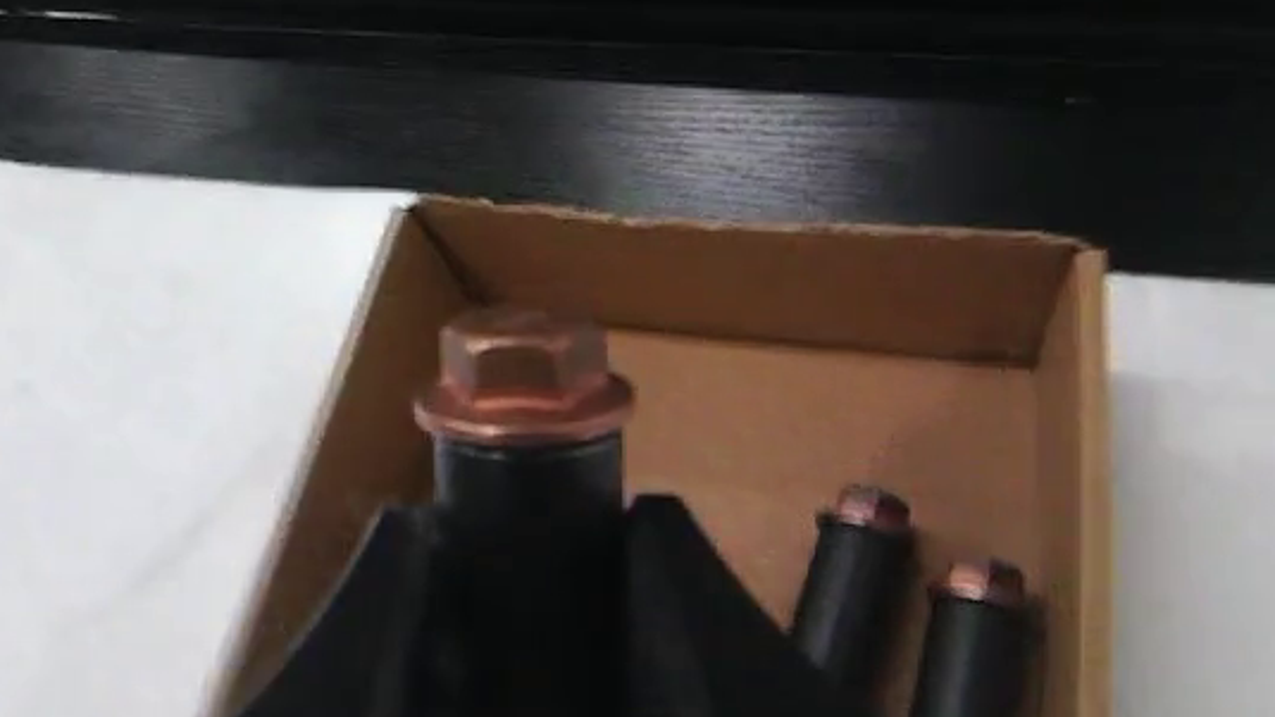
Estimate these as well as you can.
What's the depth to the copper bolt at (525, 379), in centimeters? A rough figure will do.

about 10 centimeters

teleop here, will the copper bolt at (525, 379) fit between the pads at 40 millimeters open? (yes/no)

yes

